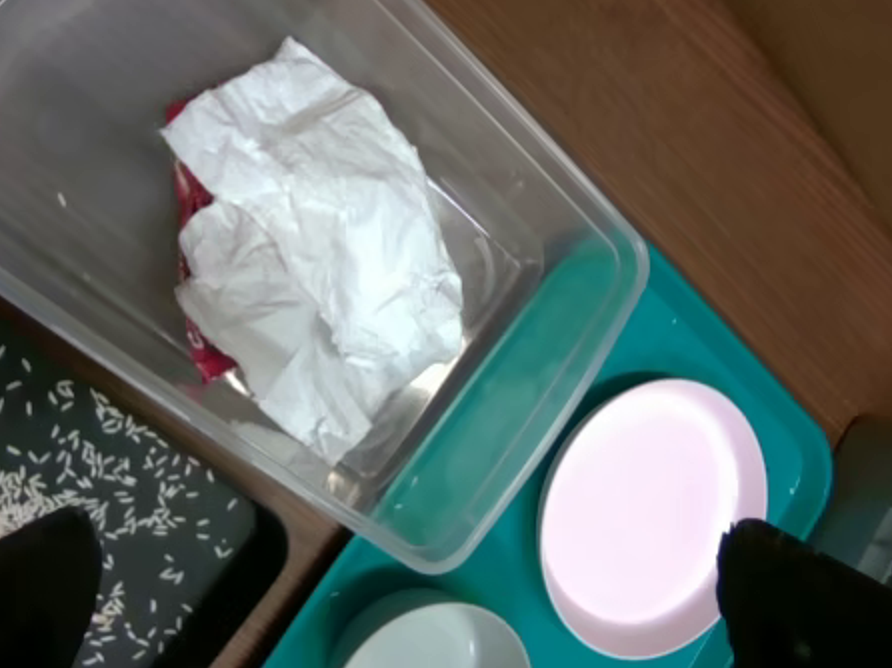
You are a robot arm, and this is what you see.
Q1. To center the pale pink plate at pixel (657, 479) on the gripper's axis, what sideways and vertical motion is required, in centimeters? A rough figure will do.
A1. 17 centimeters right; 22 centimeters down.

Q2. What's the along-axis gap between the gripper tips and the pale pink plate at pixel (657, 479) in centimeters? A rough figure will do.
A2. 28 centimeters.

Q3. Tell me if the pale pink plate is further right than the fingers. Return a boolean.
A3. True

